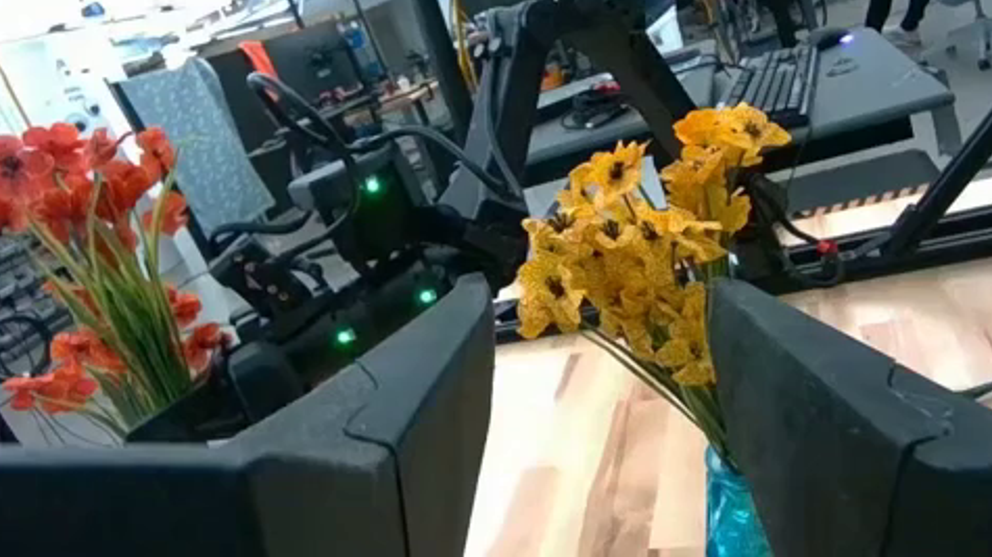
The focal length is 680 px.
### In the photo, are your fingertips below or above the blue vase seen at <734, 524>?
Above.

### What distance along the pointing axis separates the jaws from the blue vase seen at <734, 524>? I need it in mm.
Approximately 181 millimeters.

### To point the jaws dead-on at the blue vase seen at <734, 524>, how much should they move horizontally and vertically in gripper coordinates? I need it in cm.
Right 9.2 centimeters, then down 23.7 centimeters.

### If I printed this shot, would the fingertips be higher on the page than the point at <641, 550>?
Yes.

